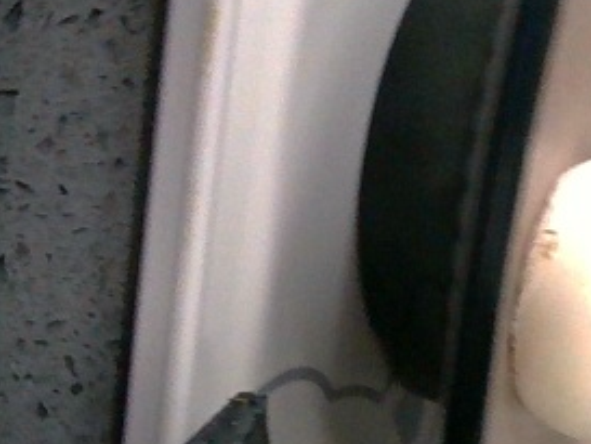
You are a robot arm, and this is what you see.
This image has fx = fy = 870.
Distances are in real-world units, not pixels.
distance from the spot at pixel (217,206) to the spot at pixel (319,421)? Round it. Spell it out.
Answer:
six centimetres
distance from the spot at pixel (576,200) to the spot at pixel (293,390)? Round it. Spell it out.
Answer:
six centimetres
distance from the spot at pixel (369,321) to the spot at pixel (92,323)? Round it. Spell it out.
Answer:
six centimetres
